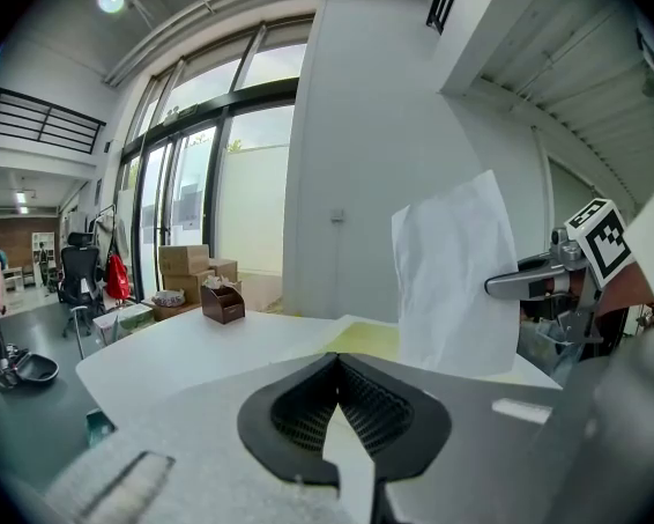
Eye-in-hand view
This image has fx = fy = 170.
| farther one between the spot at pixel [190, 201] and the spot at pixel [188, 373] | the spot at pixel [190, 201] |
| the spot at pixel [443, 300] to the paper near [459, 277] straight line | 4 centimeters |
